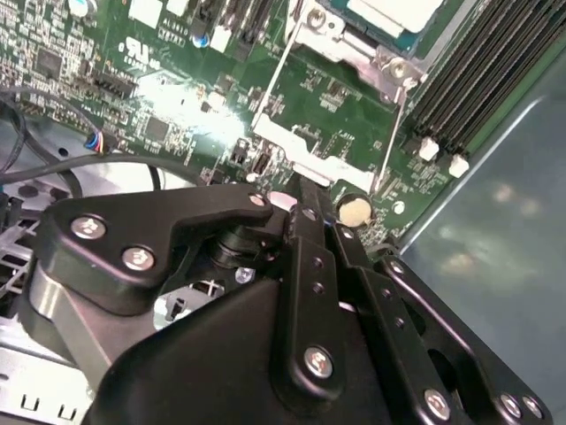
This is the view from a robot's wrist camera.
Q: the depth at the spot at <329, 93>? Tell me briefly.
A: The depth of the spot at <329, 93> is 0.181 meters.
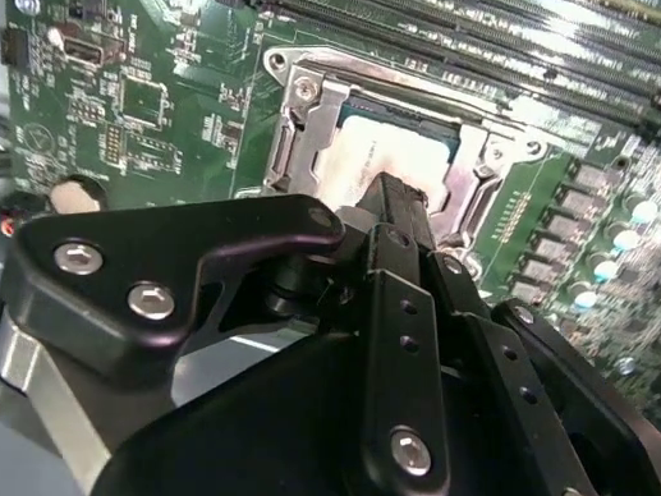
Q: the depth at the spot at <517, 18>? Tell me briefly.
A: The depth of the spot at <517, 18> is 0.154 meters.
